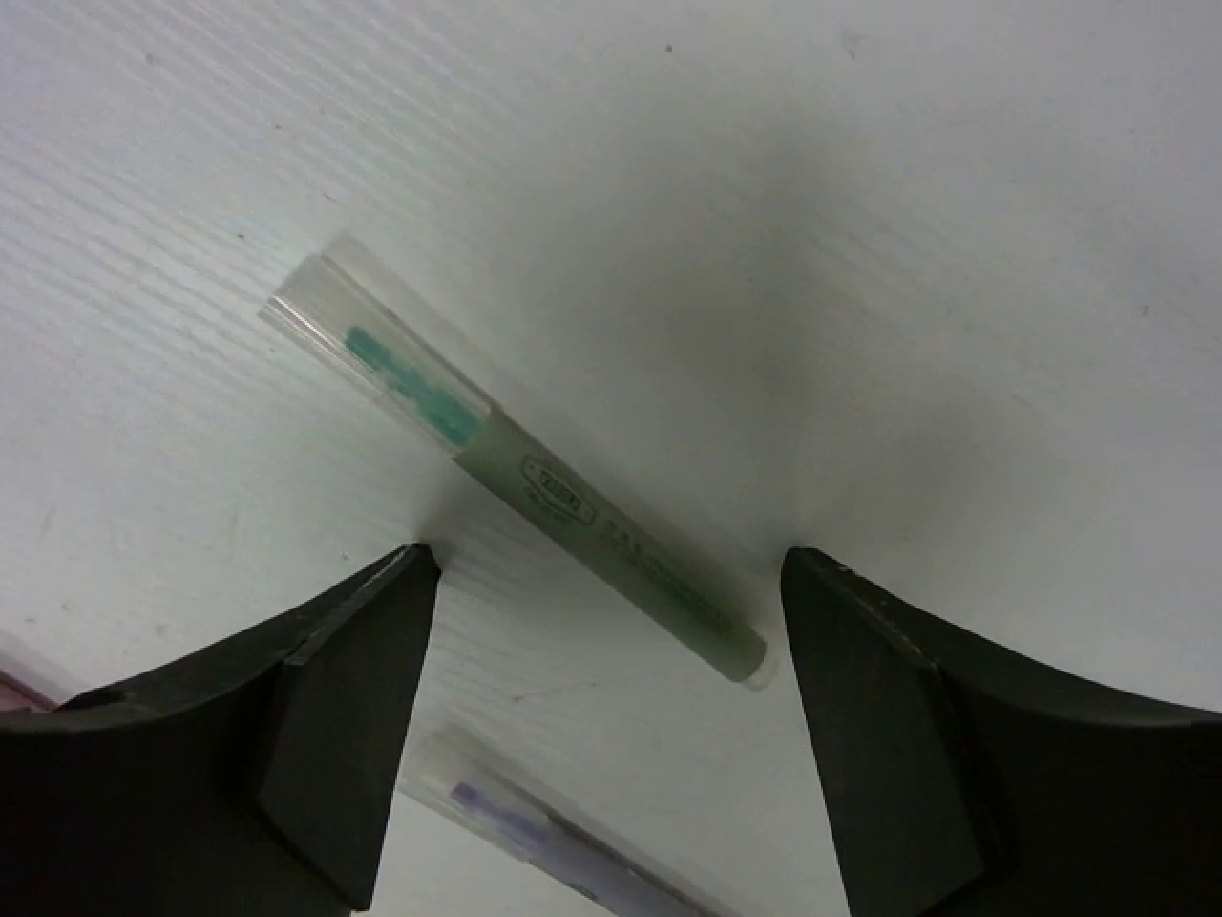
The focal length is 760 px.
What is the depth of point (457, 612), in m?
0.157
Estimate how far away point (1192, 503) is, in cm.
14.4
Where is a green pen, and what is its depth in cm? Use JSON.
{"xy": [325, 310], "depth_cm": 12.5}
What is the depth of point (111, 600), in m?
0.155
